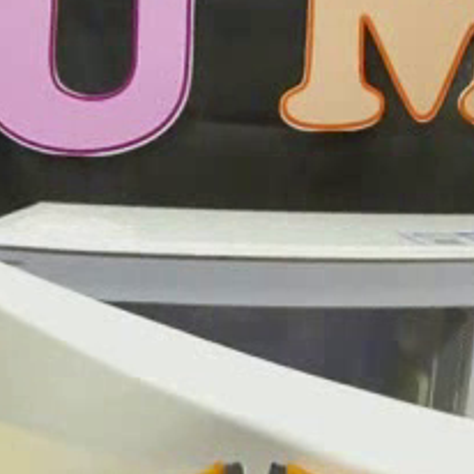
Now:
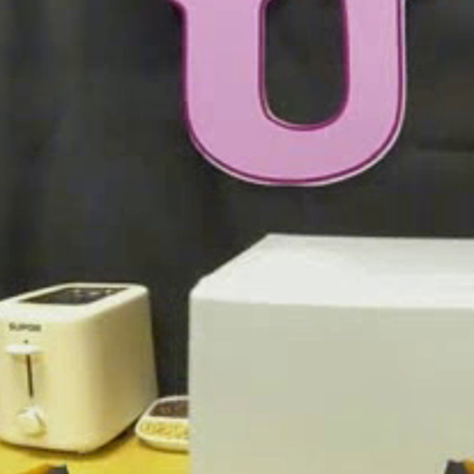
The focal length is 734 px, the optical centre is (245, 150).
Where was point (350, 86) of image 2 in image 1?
[138, 57]
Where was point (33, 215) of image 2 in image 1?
out of view
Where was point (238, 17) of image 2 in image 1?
out of view
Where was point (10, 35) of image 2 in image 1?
out of view
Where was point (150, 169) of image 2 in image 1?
out of view
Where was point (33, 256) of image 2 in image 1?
out of view
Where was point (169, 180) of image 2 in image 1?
out of view
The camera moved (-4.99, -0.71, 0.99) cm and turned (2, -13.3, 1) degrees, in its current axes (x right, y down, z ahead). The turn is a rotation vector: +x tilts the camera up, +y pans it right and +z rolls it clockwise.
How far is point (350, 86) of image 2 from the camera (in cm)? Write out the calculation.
In image 1: (138, 57)
Lens distortion: too large to triangulate
Depth by eye ≈ 77.6 cm
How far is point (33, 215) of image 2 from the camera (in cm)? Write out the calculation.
In image 1: out of view, so can't triangulate
Depth by eye ≈ 88.5 cm
